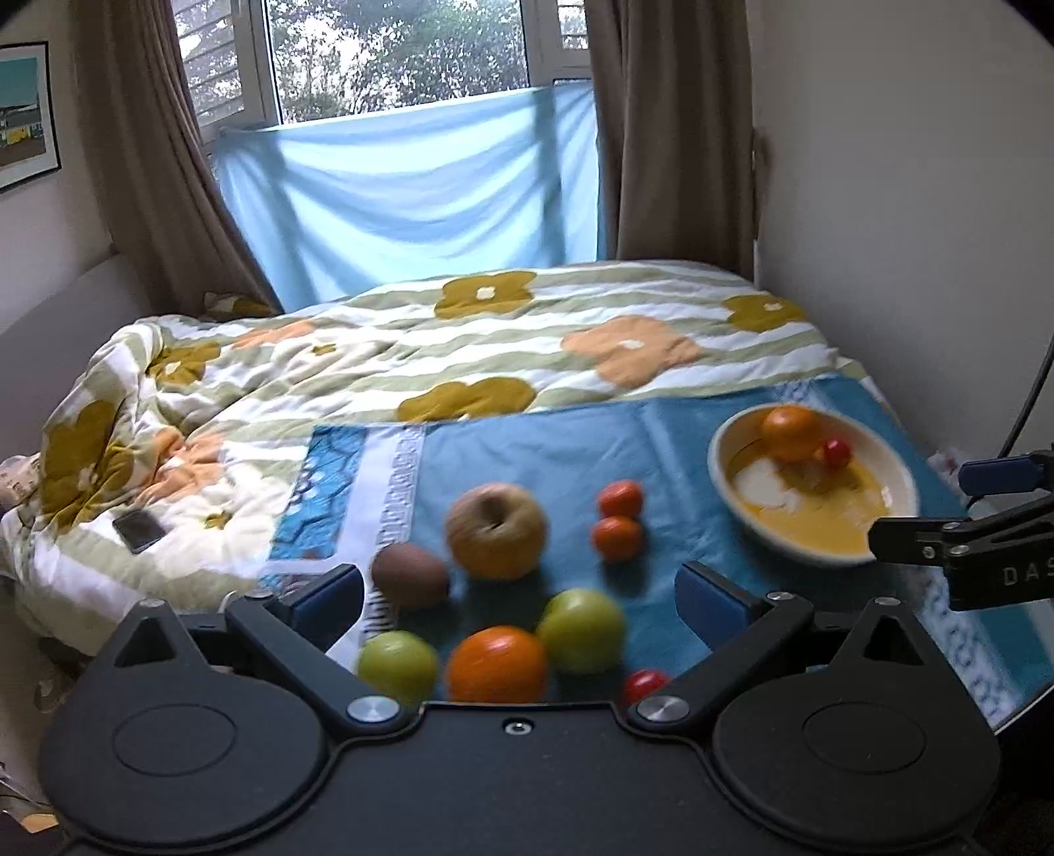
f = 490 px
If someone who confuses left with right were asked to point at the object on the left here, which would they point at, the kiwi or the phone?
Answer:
The kiwi
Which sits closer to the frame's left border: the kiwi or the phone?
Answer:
The phone
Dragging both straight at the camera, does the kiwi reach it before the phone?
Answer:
Yes
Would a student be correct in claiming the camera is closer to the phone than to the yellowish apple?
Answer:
No
